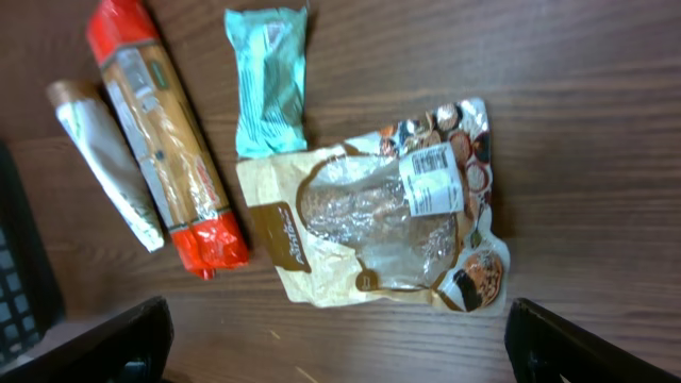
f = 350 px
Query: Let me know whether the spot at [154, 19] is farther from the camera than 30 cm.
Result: Yes
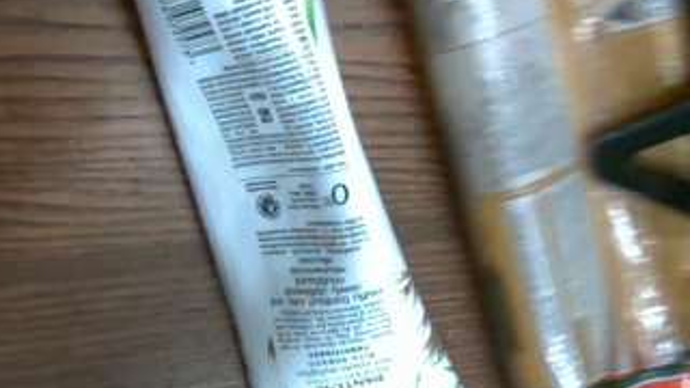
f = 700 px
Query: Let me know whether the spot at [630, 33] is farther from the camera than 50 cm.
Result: No
